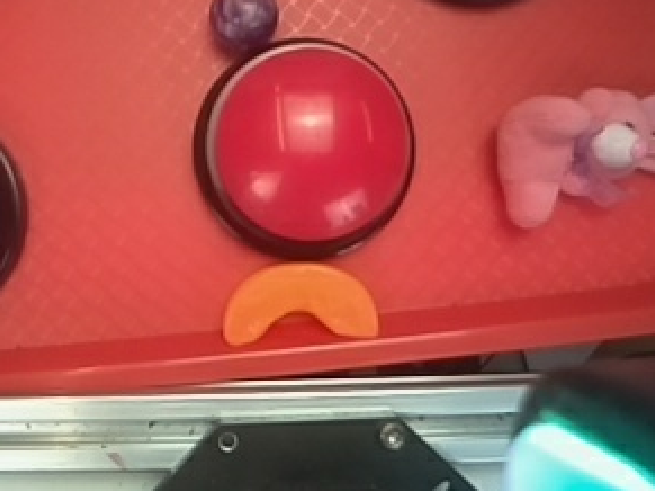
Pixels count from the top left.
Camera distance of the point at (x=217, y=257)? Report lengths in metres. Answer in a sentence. The estimated depth of the point at (x=217, y=257) from the camera is 0.293 metres.
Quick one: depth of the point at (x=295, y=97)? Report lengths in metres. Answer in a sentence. The picture puts the point at (x=295, y=97) at a depth of 0.268 metres.
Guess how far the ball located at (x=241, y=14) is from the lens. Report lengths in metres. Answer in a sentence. The distance between the camera and the ball located at (x=241, y=14) comes out to 0.273 metres.
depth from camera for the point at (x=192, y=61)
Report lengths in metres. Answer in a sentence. The range from the camera to the point at (x=192, y=61) is 0.294 metres.
